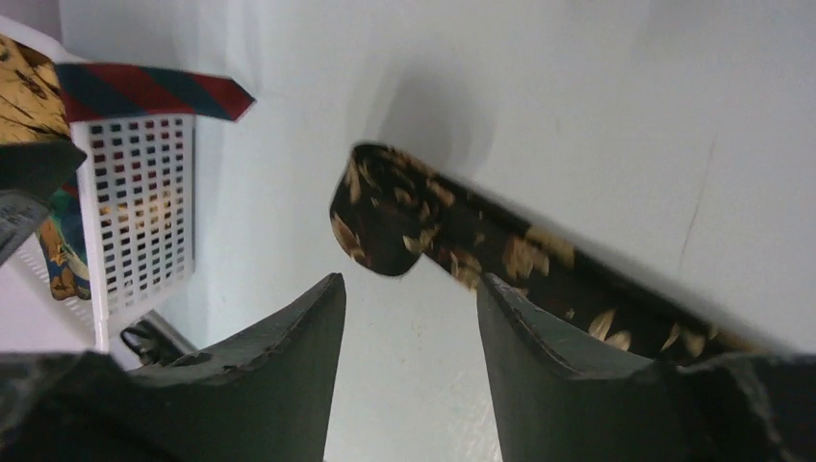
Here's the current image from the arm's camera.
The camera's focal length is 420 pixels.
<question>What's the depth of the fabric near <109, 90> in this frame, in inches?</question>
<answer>10.3 inches</answer>
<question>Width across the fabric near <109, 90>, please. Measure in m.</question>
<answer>0.032 metres</answer>
